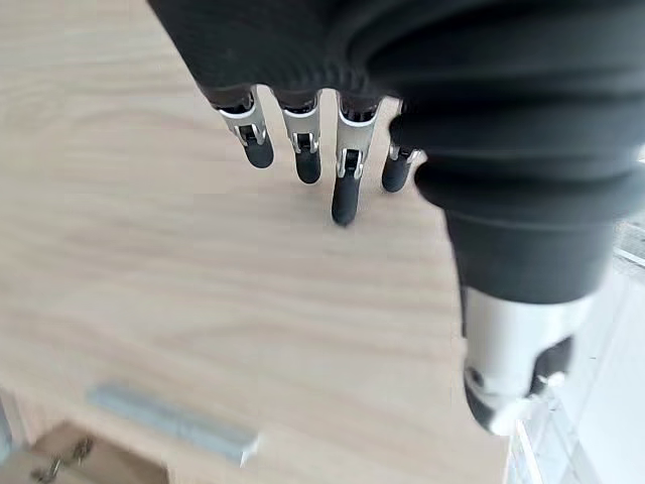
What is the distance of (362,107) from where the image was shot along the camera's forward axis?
11.7 cm

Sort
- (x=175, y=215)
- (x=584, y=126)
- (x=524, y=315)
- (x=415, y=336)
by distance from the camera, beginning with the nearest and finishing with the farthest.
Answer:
(x=584, y=126)
(x=524, y=315)
(x=415, y=336)
(x=175, y=215)

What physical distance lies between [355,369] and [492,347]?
155 mm

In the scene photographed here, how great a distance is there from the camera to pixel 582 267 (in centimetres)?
6.5

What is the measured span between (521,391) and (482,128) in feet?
0.199

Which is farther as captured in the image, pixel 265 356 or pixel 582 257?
pixel 265 356

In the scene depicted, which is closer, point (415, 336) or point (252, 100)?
point (252, 100)

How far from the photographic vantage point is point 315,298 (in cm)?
22.7

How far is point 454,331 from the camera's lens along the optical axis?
200 millimetres

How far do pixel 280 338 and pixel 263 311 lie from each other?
2.5 centimetres

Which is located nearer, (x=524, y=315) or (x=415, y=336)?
(x=524, y=315)

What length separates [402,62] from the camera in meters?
0.062

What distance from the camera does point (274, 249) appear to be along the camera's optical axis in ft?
0.771

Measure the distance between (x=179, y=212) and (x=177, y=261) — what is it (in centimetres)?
4.1

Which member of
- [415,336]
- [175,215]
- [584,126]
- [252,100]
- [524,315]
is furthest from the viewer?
[175,215]

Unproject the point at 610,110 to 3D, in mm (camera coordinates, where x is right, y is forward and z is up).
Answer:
(43, 49, 23)

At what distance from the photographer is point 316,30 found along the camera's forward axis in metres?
0.066

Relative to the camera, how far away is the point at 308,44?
0.069 metres

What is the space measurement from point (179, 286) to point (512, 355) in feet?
0.838

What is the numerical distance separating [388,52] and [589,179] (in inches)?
1.76

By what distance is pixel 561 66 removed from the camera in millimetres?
47

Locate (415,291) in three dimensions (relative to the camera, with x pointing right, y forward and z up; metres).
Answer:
(0.057, 0.208, -0.021)

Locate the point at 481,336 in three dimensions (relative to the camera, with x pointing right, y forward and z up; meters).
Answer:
(0.037, 0.078, -0.019)
